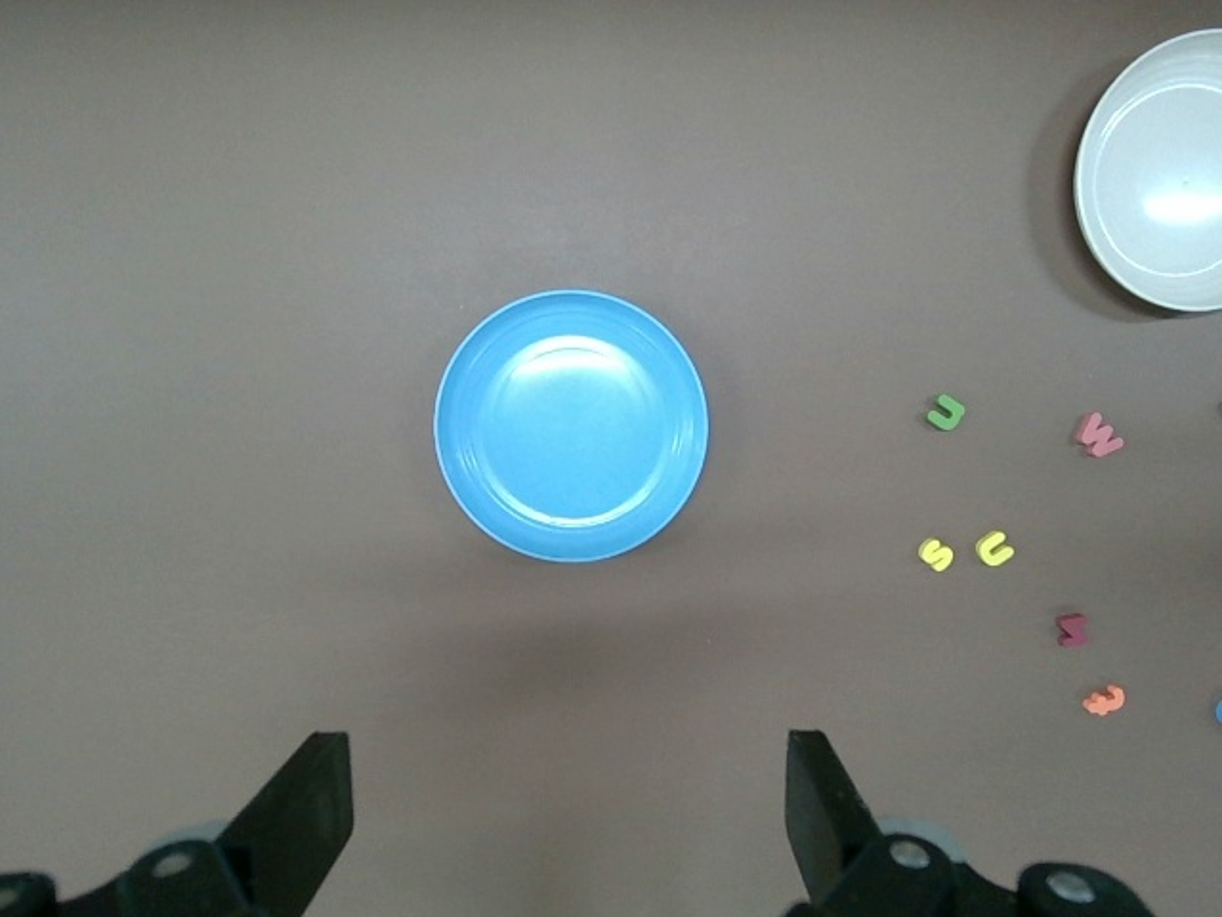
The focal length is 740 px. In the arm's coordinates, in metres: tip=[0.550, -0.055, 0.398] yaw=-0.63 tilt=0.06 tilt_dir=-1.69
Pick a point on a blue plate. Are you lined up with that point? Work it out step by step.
Blue plate: pixel (569, 421)
Going straight down, the gripper lands at: (587, 475)
Error right in the image ≈ -0.011 m
Error up in the image ≈ 0.041 m
Image right, in the arm's axes = (cos(yaw), sin(yaw)) = (cos(-0.63), sin(-0.63)) = (0.808, -0.589)
Image up, in the arm's axes = (-sin(yaw), cos(yaw)) = (0.589, 0.808)
Move = error right × image right + error up × image up = -0.011 × (0.808, -0.589) + 0.041 × (0.589, 0.808) = (0.015, 0.040) m
New position = tip + move = (0.550, -0.055) + (0.015, 0.040) = (0.565, -0.015) m
Distance to move = √(0.015² + 0.040²) = 0.043 m
Lined up (within 0.02 m)? 0.043 ≥ 0.02, so no
